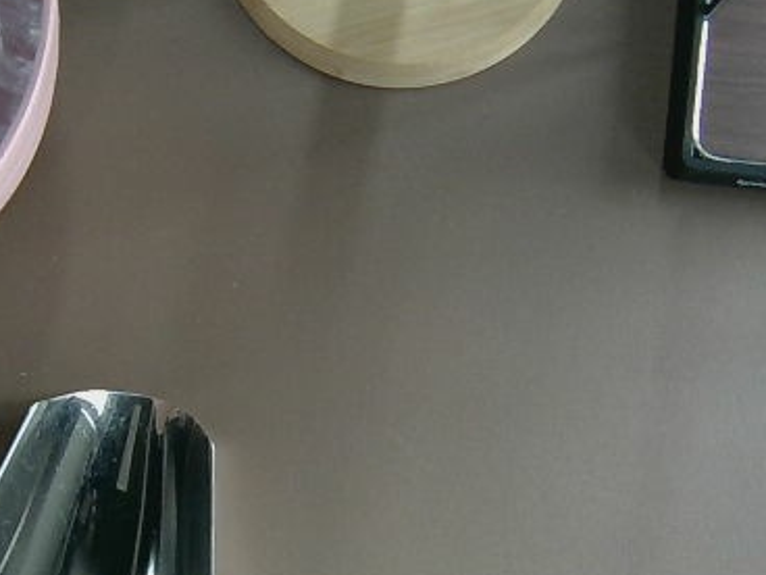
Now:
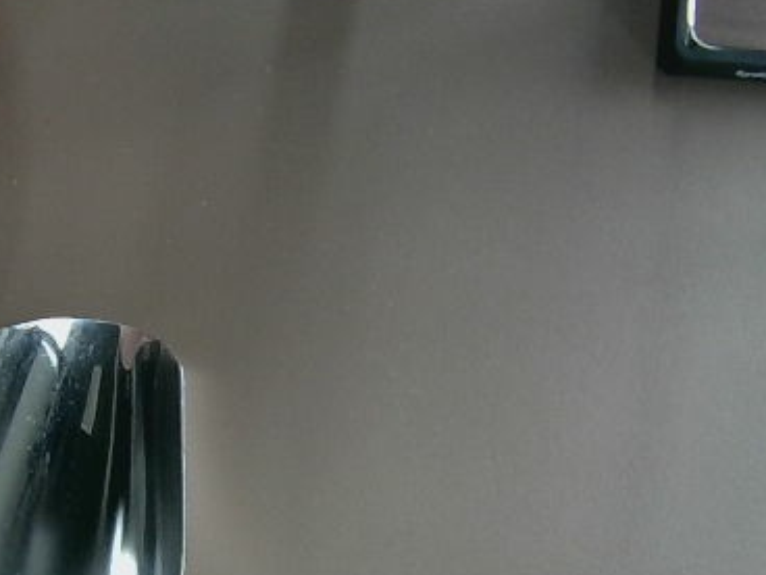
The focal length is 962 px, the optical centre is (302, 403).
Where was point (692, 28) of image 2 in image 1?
[696, 139]
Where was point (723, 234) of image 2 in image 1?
[722, 329]
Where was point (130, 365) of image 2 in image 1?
[161, 436]
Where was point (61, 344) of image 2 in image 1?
[98, 415]
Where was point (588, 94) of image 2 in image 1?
[598, 195]
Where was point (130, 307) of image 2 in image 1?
[161, 381]
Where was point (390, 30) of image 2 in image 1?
[415, 128]
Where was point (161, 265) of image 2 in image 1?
[192, 342]
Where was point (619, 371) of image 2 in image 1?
[623, 456]
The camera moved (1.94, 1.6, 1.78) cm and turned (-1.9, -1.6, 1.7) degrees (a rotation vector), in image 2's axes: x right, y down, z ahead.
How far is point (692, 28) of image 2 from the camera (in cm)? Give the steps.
Match in image 1: (696, 139)
Lens distortion: small
With the camera's turn undone = (696, 139) rotated by (1.9, 1.6, -1.7) degrees = (723, 89)
Parallax in y = 89 - 28 = 61 px
Pixels from centre = 89 - 403 = -314 px
Depth = (focal length · move down - pixels from centre · move ahead) / parallax = (962 · 1.6 - (-314) · 1.78) / 61 = (1539.2 - (-558.92)) / 61 = 2098.12 / 61 = 34.4 cm
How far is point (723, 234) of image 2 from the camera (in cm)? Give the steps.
Match in image 1: (722, 329)
Lens distortion: small
With the camera's turn undone = (722, 329) rotated by (1.9, 1.6, -1.7) degrees = (753, 283)
Parallax in y = 283 - 234 = 49 px
Pixels from centre = 283 - 403 = -120 px
Depth = (focal length · move down - pixels from centre · move ahead) / parallax = (962 · 1.6 - (-120) · 1.78) / 49 = (1539.2 - (-213.6)) / 49 = 1752.8 / 49 = 35.8 cm
